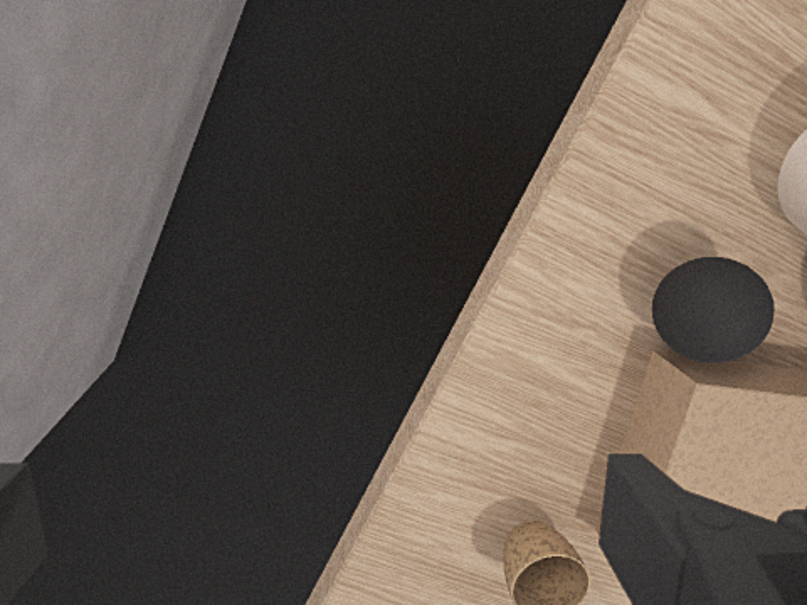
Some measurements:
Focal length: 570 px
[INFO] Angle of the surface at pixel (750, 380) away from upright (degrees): 0
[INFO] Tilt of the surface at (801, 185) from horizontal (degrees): 74
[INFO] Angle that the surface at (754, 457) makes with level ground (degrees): 0
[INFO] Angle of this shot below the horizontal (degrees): 71
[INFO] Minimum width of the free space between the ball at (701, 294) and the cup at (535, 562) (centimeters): 12.5
